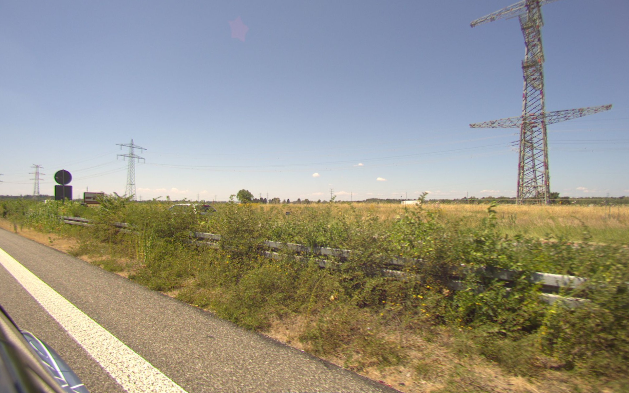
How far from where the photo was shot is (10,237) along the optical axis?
44.5ft

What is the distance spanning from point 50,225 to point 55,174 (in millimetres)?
2578

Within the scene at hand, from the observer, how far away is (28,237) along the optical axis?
1326cm

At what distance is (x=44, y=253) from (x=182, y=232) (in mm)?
4678

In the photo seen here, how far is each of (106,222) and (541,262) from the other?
12015 millimetres

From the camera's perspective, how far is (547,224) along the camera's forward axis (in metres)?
20.6

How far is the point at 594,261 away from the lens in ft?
9.62

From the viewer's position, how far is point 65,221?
15.0 metres

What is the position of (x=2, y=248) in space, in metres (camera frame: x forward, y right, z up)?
(10.38, -9.74, -1.62)

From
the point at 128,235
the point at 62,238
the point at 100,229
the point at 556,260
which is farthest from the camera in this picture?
the point at 62,238

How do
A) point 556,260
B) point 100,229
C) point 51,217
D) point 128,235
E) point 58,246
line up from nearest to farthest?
point 556,260, point 128,235, point 58,246, point 100,229, point 51,217

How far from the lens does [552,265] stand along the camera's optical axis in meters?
3.12

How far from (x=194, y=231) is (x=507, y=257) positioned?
20.3 ft

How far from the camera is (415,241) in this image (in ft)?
13.2

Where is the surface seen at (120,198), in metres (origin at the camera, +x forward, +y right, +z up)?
(11.93, -6.91, -0.11)

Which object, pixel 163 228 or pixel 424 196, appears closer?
pixel 424 196

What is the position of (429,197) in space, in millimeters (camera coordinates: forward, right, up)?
(3966, 1461, -21)

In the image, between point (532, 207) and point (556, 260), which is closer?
point (556, 260)

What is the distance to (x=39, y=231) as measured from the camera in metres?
15.6

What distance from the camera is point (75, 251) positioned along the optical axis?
31.5 feet

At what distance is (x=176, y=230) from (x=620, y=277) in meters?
7.81

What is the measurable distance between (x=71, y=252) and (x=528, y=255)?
10998 mm

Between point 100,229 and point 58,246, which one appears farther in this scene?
point 100,229
